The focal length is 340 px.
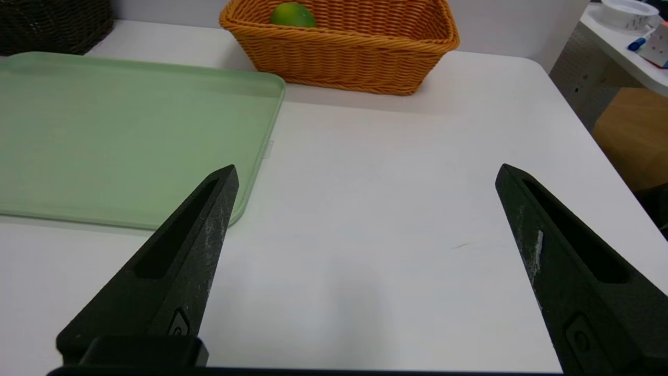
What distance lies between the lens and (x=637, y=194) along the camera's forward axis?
1379 mm

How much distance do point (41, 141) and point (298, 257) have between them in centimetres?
31.5

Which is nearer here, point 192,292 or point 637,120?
point 192,292

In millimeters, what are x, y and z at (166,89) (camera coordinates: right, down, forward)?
(-224, -133, 443)

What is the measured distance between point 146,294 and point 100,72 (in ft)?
1.706

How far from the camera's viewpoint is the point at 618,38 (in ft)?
2.166

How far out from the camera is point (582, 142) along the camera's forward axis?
1.380 feet

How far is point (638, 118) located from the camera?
1870 millimetres

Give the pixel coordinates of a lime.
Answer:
(291, 15)

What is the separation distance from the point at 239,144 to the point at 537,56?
53.4 centimetres

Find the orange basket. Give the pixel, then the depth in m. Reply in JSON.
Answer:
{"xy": [355, 63], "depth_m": 0.429}

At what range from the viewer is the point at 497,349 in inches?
9.64

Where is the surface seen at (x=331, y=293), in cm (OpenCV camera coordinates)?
(-0.4, 8.1, 26.8)

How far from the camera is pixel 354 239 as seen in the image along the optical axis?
30.3 cm

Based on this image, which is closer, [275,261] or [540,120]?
[275,261]

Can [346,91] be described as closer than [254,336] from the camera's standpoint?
No

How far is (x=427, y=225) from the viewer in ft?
1.044

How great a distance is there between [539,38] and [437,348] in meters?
0.556

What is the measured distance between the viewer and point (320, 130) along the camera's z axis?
0.407 meters
